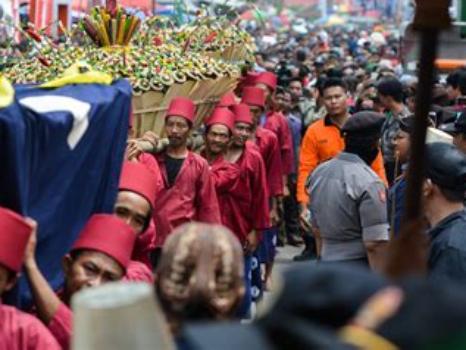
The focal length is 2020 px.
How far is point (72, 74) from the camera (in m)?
8.889
